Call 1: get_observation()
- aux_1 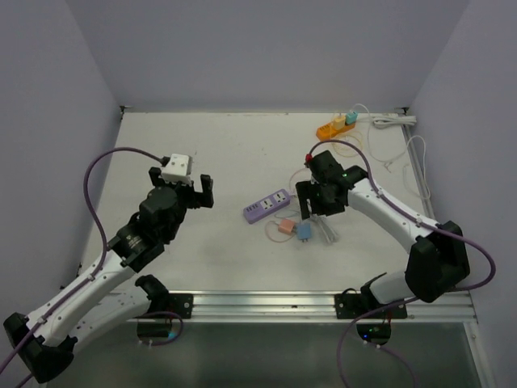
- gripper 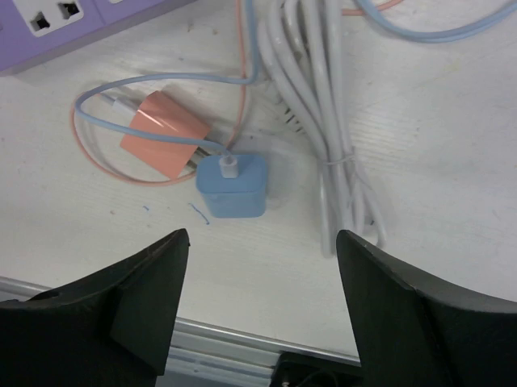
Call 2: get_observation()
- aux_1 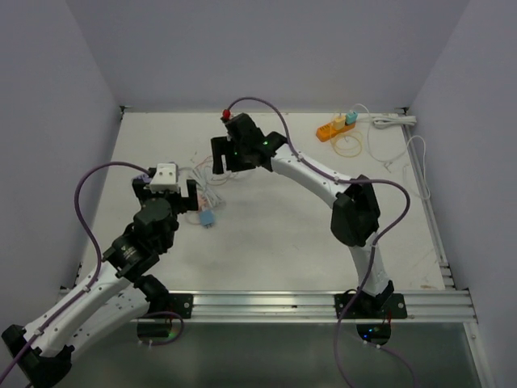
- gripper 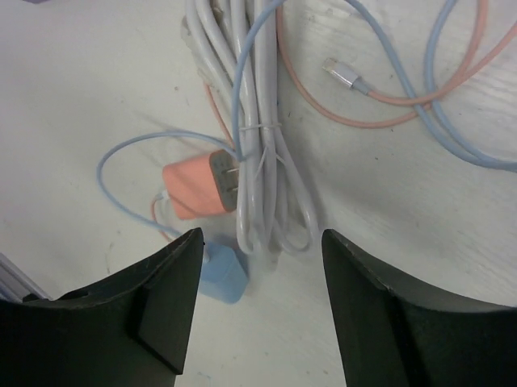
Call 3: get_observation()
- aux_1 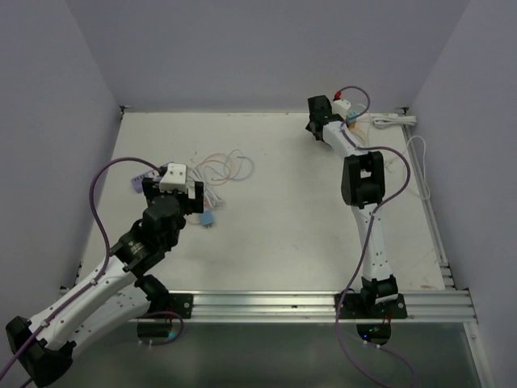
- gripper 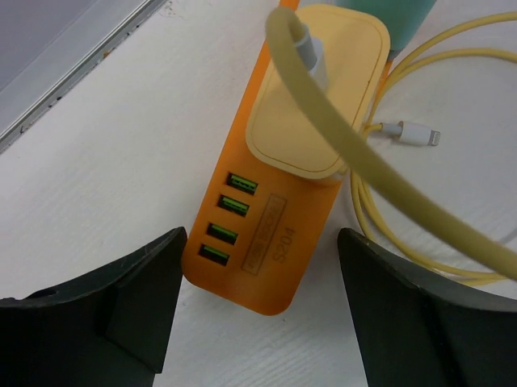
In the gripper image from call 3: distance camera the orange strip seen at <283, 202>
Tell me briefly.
12.4cm, roughly.

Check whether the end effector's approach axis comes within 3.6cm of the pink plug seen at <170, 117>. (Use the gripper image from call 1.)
nope

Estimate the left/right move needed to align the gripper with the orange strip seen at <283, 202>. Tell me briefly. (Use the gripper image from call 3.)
0.8cm right or so.

